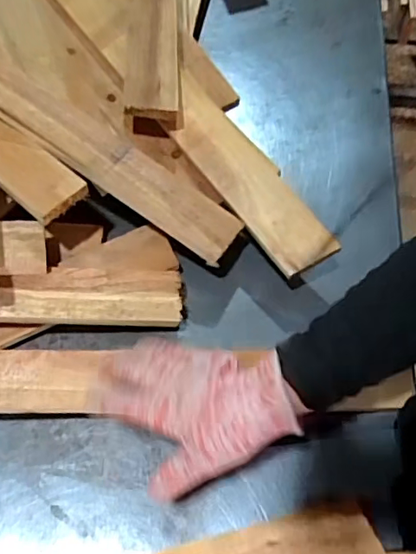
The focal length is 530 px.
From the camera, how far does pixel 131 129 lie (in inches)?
25.03

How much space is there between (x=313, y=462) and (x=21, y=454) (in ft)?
0.953

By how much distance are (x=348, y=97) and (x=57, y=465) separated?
0.612m

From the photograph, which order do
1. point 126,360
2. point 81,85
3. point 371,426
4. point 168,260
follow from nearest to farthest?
point 126,360, point 371,426, point 168,260, point 81,85

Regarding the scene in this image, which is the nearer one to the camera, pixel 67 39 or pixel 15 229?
pixel 15 229

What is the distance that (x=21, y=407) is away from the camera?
46.9cm

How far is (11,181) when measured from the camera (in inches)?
21.52

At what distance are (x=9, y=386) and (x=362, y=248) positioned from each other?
16.30 inches

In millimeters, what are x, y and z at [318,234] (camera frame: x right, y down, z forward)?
(114, -42, 574)

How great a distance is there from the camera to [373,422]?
1.744 ft

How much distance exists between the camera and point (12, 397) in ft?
1.538

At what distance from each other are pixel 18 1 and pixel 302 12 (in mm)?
410

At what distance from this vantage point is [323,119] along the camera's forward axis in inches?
29.44

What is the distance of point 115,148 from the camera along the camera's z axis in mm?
584

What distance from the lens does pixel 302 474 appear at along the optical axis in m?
0.502

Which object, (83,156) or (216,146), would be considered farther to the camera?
(216,146)

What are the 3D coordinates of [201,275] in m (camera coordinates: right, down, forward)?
(-0.008, 0.000, 0.616)

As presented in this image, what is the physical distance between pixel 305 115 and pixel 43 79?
34.4 cm

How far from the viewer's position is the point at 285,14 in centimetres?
85.1

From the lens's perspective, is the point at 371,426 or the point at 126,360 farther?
the point at 371,426

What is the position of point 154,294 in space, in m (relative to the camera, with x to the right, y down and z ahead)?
(-0.058, 0.020, 0.558)

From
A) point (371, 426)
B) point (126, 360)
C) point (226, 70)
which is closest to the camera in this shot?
point (126, 360)

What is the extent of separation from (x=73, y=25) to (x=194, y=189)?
29.2 cm
